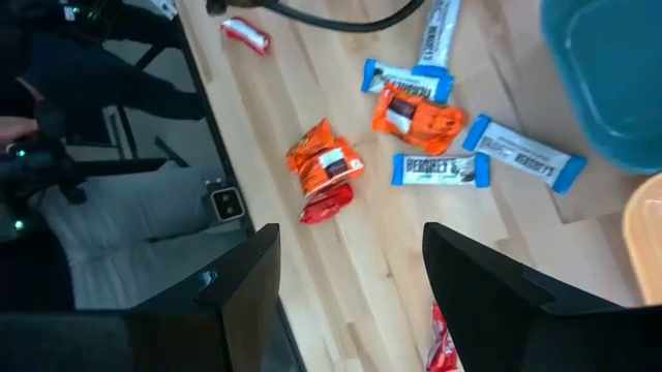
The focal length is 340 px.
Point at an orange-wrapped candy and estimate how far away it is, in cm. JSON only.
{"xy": [424, 123], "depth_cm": 32.8}
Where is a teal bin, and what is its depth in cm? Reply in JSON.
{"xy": [603, 32], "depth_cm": 25.7}
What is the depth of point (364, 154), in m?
0.384
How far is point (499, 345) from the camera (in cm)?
7.0
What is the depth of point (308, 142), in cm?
39.9
